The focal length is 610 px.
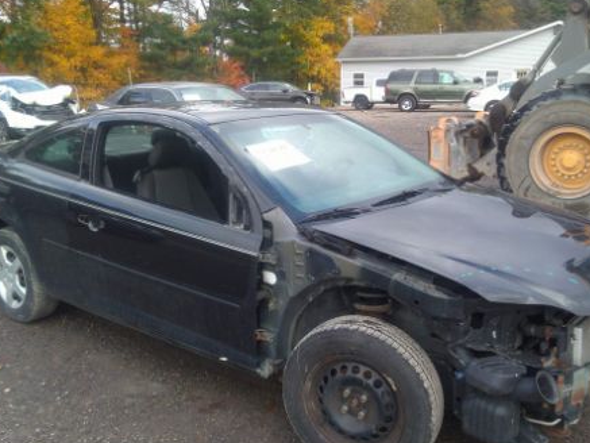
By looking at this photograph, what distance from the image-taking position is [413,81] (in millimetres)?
27227

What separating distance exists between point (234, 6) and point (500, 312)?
39641 mm

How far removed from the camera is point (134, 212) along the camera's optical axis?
3.38m

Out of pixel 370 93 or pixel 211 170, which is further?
pixel 370 93

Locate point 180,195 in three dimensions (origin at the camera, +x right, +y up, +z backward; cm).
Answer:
(-63, 15, -339)

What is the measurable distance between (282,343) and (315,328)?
0.80 ft

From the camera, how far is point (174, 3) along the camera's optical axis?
3614 cm

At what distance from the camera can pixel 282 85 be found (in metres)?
30.1

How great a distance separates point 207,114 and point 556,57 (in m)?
5.31

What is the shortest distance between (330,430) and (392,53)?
126 feet

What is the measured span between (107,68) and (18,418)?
98.5ft

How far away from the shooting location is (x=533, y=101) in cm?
628

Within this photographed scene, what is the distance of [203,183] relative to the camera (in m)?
3.30

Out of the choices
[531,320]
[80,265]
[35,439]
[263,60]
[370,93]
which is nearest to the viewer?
[531,320]

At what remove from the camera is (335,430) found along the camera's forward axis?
2.73m

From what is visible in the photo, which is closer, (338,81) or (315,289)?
(315,289)

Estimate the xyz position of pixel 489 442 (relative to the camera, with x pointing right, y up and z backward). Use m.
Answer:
(0.78, -0.88, -2.44)

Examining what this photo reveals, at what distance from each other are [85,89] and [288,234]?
29.9 meters

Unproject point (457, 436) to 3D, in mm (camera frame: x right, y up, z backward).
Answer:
(790, -1049, -2982)

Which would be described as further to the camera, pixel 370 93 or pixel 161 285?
pixel 370 93

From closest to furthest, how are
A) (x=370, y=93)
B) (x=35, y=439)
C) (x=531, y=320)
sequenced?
(x=531, y=320), (x=35, y=439), (x=370, y=93)

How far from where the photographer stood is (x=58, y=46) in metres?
28.3

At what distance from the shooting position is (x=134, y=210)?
3396mm
